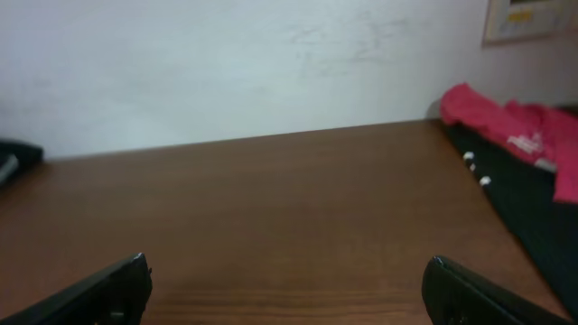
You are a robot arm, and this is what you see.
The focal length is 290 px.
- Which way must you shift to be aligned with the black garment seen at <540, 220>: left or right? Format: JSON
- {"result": "right"}
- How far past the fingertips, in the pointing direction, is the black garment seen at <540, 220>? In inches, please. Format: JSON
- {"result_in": 7.5}
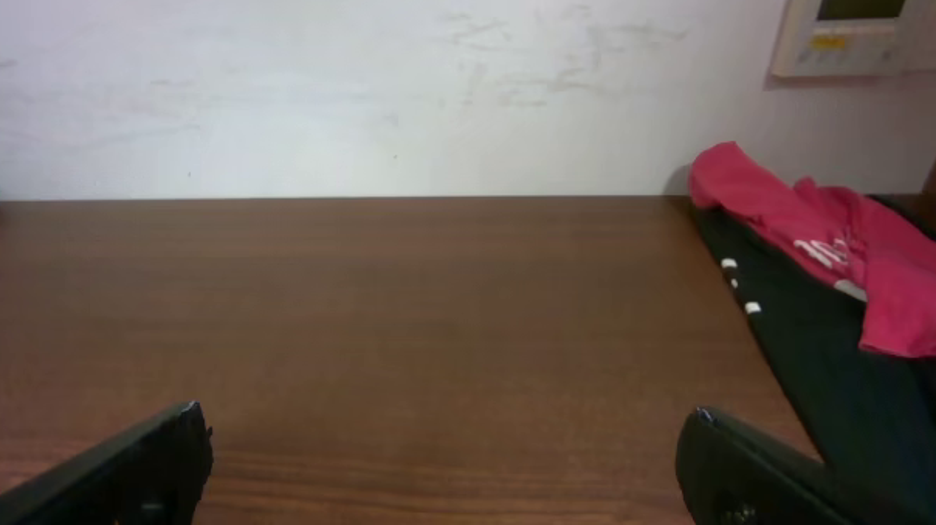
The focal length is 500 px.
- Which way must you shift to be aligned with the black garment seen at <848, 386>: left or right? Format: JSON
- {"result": "right"}
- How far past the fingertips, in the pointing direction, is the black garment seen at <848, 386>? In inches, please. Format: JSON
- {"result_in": 7.4}
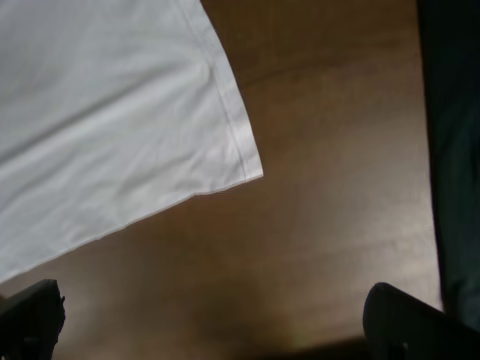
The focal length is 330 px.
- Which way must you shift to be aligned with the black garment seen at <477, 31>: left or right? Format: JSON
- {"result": "right"}
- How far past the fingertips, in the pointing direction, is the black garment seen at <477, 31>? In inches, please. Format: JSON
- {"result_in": 9.7}
